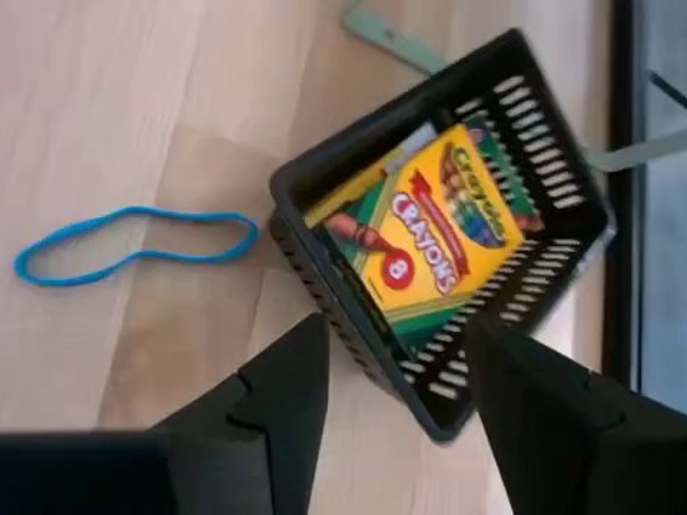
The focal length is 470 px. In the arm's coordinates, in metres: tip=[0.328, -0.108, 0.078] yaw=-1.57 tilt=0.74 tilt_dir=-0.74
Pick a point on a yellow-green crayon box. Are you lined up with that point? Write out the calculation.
Yellow-green crayon box: pixel (437, 226)
Going straight down, the gripper lands at: (262, 332)
Gap right in the image ≈ 0.072 m
Gap up in the image ≈ 0.048 m
Image right, in the arm's axes = (cos(yaw), sin(yaw)) = (cos(-1.57), sin(-1.57)) = (0.001, -1.000)
Image up, in the arm's axes = (-sin(yaw), cos(yaw)) = (1.000, 0.001)
Move = gap right × image right + gap up × image up = 0.072 × (0.001, -1.000) + 0.048 × (1.000, 0.001) = (0.048, -0.072) m
Goal = tip + move = (0.328, -0.108) + (0.048, -0.072) = (0.376, -0.180) m
Length of the move = √(0.048² + (-0.072)²) = 0.087 m
Lined up (within 0.02 m)? 0.087 ≥ 0.02, so no
